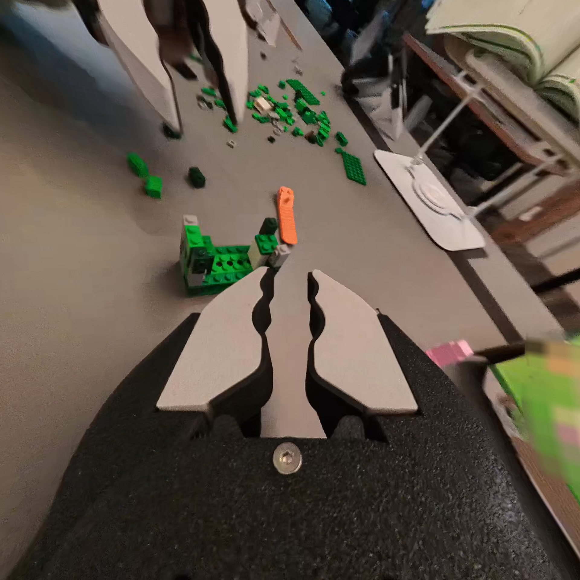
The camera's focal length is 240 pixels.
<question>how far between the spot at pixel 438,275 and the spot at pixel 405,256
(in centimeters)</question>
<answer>About 5.7 centimetres</answer>
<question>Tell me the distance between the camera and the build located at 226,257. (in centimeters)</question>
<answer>About 18.2 centimetres</answer>
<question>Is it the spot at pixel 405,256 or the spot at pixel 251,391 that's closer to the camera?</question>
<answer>The spot at pixel 251,391</answer>
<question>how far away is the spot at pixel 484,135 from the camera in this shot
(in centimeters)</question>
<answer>About 135.7 centimetres</answer>
